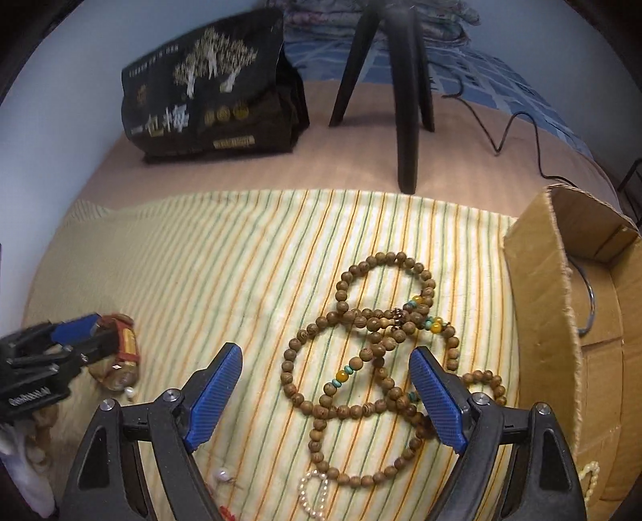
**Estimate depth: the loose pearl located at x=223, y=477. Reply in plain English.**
Maybe 9.7 cm.

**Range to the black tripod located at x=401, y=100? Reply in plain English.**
I'd estimate 13.9 cm.

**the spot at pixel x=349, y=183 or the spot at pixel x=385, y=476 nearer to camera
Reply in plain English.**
It's the spot at pixel x=385, y=476.

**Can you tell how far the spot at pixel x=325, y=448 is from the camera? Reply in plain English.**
10.6 cm, roughly.

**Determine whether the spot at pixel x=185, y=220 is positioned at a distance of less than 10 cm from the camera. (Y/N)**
N

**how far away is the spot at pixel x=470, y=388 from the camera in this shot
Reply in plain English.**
Depth: 10.9 cm.

